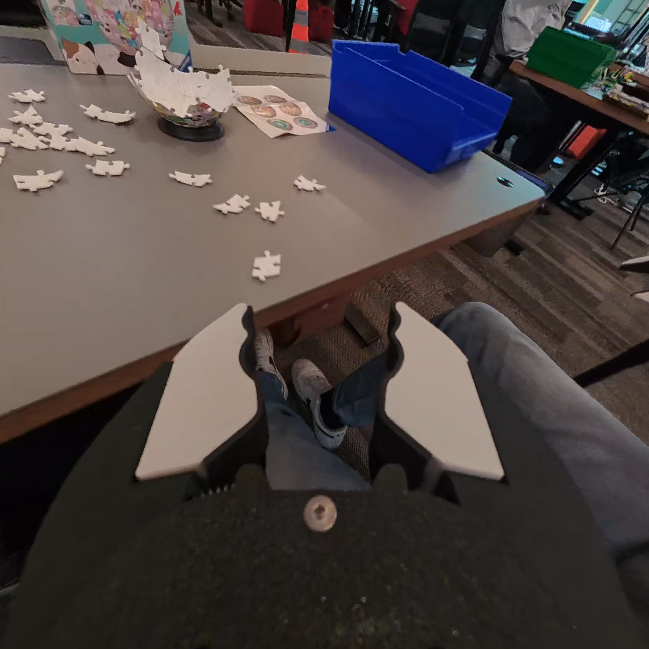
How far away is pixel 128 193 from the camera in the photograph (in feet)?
0.987

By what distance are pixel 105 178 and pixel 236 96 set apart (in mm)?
343

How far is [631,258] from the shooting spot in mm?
1950

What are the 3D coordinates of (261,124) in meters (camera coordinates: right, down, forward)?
(-0.106, -0.340, 0.462)

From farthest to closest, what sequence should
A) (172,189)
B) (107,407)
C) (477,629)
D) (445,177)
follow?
(107,407) → (445,177) → (172,189) → (477,629)

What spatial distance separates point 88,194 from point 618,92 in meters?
1.789

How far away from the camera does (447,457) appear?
62 mm

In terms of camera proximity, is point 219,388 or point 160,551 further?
point 219,388

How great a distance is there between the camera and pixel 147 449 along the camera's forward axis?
0.064 metres

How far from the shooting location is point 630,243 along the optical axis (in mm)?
2087

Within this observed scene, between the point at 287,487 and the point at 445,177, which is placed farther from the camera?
the point at 445,177

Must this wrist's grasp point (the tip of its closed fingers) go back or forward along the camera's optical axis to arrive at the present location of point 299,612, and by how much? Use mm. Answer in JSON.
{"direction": "back", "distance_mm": 104}

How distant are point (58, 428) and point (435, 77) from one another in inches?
39.97

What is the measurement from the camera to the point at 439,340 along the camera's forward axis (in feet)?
0.326

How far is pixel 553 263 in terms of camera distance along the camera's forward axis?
1.694 m

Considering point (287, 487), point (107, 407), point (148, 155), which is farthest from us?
point (107, 407)

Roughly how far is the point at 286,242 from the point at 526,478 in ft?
0.955

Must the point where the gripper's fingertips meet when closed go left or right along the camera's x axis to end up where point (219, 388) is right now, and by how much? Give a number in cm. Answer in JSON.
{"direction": "left", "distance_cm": 2.9}

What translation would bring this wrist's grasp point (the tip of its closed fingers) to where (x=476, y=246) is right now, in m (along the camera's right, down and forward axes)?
(0.888, -0.445, 1.446)

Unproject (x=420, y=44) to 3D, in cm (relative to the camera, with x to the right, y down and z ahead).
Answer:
(82.8, -241.5, 234.5)

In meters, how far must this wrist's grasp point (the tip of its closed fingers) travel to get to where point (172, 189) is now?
0.291

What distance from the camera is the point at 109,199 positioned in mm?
289

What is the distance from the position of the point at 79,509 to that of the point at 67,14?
66.4 cm

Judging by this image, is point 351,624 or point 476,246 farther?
point 476,246

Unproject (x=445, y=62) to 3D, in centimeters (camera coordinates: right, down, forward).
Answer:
(117.4, -254.0, 263.8)

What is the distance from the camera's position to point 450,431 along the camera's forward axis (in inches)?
2.65

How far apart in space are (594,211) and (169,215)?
3221mm
